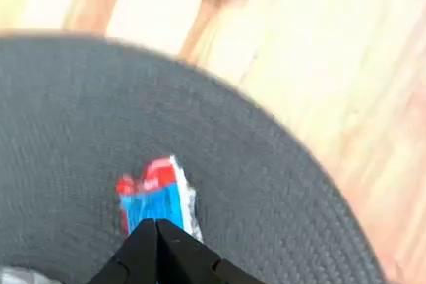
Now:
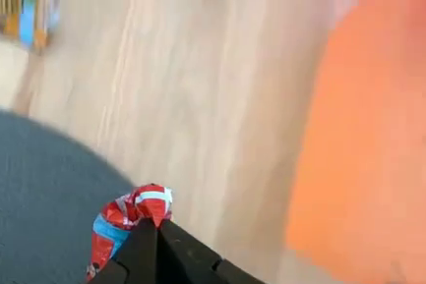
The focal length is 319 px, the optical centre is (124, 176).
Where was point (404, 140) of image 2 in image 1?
out of view
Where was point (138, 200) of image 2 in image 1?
moved
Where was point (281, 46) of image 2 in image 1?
out of view
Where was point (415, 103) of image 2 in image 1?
out of view
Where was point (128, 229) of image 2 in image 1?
moved
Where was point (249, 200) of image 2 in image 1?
out of view
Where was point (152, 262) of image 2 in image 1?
on the gripper
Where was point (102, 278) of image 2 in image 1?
on the gripper
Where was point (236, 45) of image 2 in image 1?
out of view
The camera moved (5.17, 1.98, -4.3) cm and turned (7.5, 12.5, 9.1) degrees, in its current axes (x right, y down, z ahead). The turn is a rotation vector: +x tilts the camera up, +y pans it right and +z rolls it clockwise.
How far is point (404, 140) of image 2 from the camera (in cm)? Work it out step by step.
Match in image 1: out of view, so can't triangulate
Estimated depth ≈ 22.4 cm
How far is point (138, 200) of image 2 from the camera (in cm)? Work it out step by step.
Match in image 1: it moved, so can't triangulate
Estimated depth ≈ 11.1 cm
